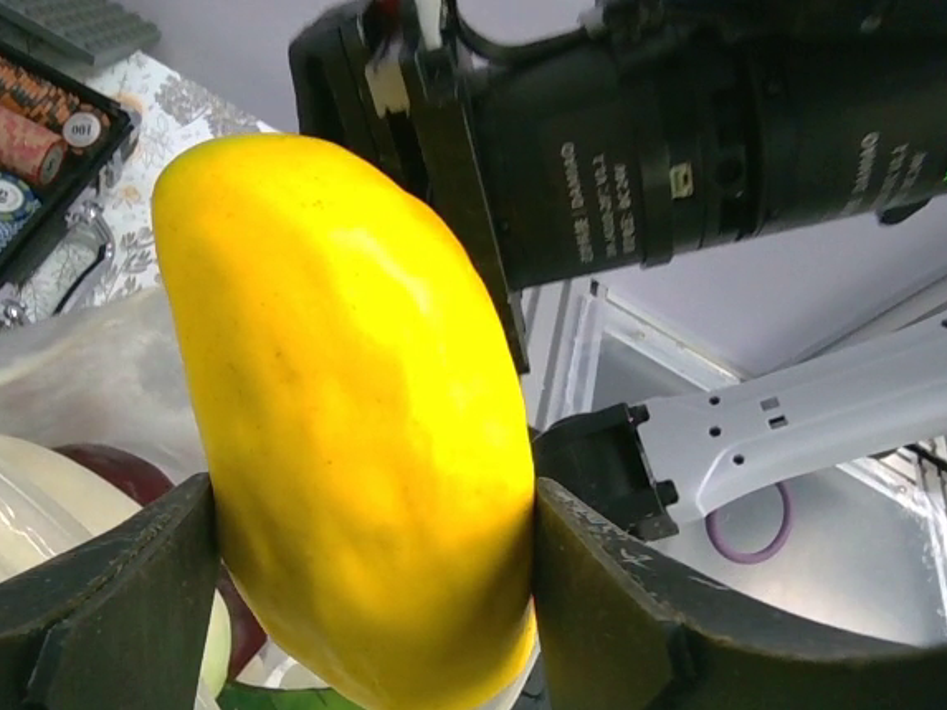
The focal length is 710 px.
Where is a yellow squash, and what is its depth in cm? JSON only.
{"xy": [342, 342], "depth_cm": 11.3}
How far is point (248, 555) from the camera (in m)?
0.133
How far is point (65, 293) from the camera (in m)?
0.463
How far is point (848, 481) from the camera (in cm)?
71.8
